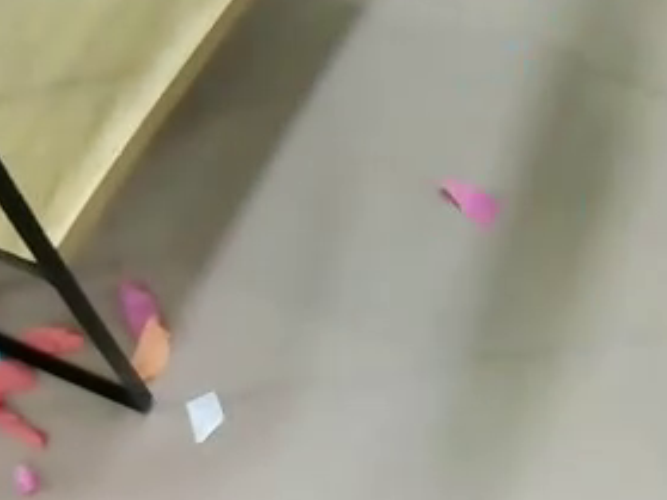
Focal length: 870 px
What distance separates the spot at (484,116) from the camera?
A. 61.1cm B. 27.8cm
A
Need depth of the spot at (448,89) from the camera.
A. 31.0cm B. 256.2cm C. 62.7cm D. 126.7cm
C
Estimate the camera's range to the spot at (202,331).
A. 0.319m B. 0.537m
B
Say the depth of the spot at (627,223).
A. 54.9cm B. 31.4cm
A
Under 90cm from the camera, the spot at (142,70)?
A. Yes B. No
A
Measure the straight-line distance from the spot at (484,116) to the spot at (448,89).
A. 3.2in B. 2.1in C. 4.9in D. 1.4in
D
